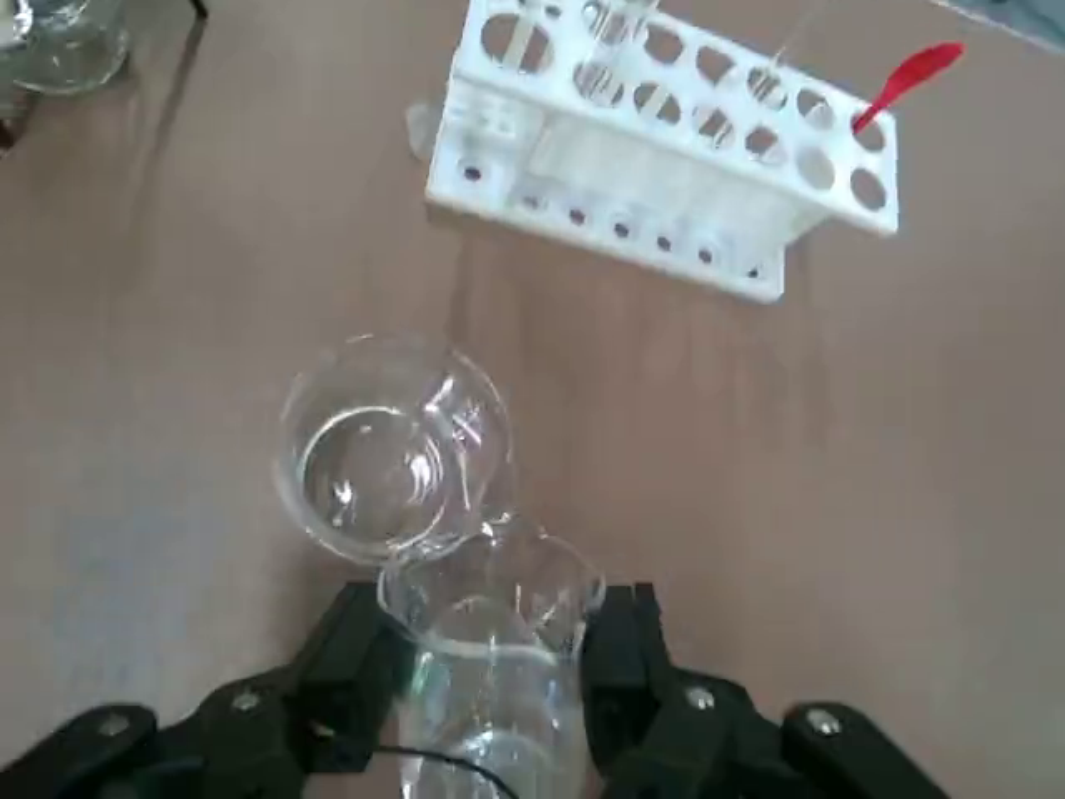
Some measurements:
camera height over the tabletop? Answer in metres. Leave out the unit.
0.309
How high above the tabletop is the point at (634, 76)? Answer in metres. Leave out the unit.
0.099
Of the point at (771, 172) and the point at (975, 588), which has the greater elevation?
point at (771, 172)
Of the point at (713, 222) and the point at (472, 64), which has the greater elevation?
point at (472, 64)
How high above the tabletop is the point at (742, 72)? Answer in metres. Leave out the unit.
0.099
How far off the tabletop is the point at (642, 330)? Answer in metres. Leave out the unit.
0.000
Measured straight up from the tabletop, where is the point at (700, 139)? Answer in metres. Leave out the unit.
0.100
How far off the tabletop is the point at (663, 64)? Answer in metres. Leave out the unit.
0.098
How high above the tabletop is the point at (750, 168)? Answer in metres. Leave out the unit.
0.099
